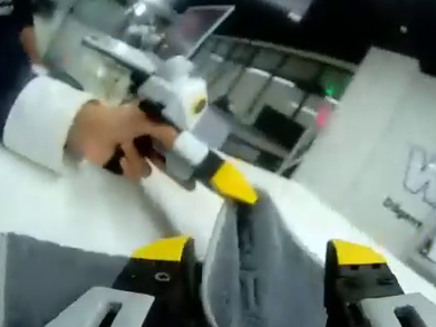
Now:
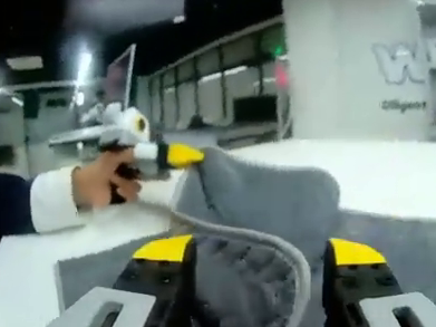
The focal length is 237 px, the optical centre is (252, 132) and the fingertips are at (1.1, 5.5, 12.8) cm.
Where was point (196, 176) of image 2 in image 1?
[234, 220]
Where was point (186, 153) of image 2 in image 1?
[238, 186]
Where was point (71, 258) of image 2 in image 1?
[29, 236]
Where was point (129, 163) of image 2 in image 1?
[157, 142]
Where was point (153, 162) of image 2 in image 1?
[191, 166]
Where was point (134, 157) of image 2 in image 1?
[172, 146]
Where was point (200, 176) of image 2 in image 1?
[238, 223]
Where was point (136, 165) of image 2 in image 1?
[165, 152]
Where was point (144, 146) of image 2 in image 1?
[192, 141]
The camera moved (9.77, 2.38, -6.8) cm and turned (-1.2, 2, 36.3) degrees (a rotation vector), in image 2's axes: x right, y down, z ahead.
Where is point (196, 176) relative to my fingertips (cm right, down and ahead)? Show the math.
Match in image 1: (234, 220)
Lens distortion: small
Without the rotation = (234, 220) rotated by (1.2, -2, -36.3) degrees = (280, 211)
Parallax in x = 280 - 196 = 84 px
Pixels from centre = 280 - 252 = 28 px
Depth = (focal length * move right - pixels from centre * move ahead) / parallax = (237 * 9.77 - 28 * (-6.8)) / 84 = (2315.49 - (-190.4)) / 84 = 2505.89 / 84 = 29.8 cm
Right of the camera ≈ -7.3 cm
Down from the camera ≈ 5.8 cm
Offset = (right, down, depth) - fingertips = (-7.3, 5.8, 29.8) - (1.1, 5.5, 12.8) = (-8.4, 0.3, 17.0) cm
Between the fingers? no
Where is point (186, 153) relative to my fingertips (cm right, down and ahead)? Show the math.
Match in image 1: (238, 186)
Lens distortion: small
Without the rotation = (238, 186) rotated by (1.2, -2, -36.3) degrees = (263, 181)
Parallax in x = 263 - 186 = 77 px
Pixels from centre = 263 - 252 = 11 px
Depth = (focal length * move right - pixels from centre * move ahead) / parallax = (237 * 9.77 - 11 * (-6.8)) / 77 = (2315.49 - (-74.8)) / 77 = 2390.29 / 77 = 31.0 cm
Right of the camera ≈ -8.9 cm
Down from the camera ≈ 2.9 cm
Offset = (right, down, depth) - fingertips = (-8.9, 2.9, 31.0) - (1.1, 5.5, 12.8) = (-10.0, -2.6, 18.2) cm
Between the fingers? no
